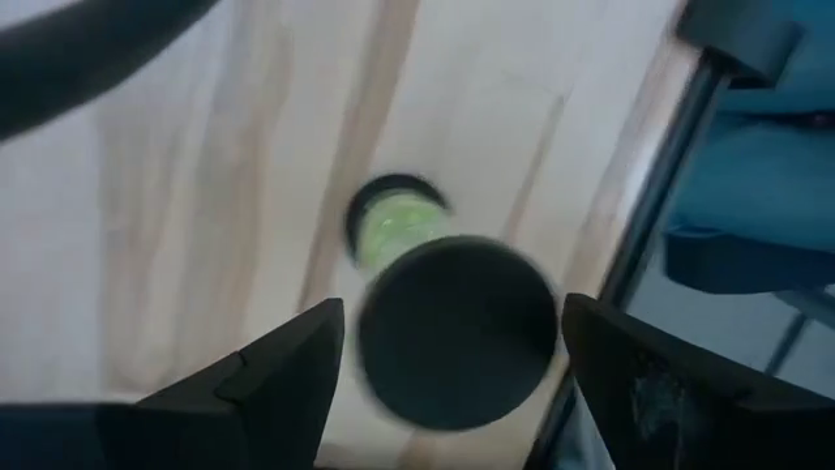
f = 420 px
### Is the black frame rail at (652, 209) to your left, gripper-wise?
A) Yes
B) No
B

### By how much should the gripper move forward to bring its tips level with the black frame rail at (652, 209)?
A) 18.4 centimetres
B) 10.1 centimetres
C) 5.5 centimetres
B

